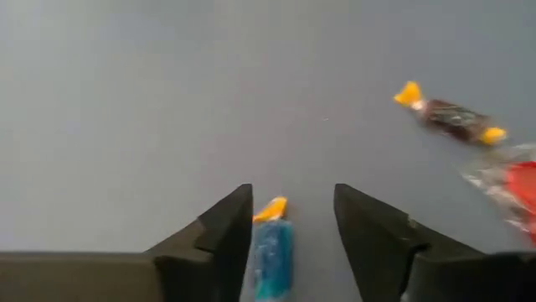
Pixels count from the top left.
What distance is the blue candy at pixel 272,248 from the robot's fingertips? I need it in inches. 0.9 inches.
What left-right shift would put the TCP in line with the dark candy at pixel 450,115? I need it in inches. 3.4 inches to the right.
wrist view, fingers at the dark candy at pixel 450,115, up or down? Up.
